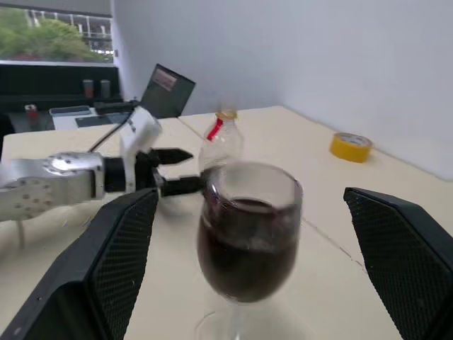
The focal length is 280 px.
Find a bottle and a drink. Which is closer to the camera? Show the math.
Bottle: at (222, 146), depth ≈ 37.2 cm
Drink: at (248, 247), depth ≈ 15.7 cm
Compare the depths: 15.7 < 37.2
Closer: drink
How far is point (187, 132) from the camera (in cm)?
65.2
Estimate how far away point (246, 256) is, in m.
0.159
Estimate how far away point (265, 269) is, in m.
0.163
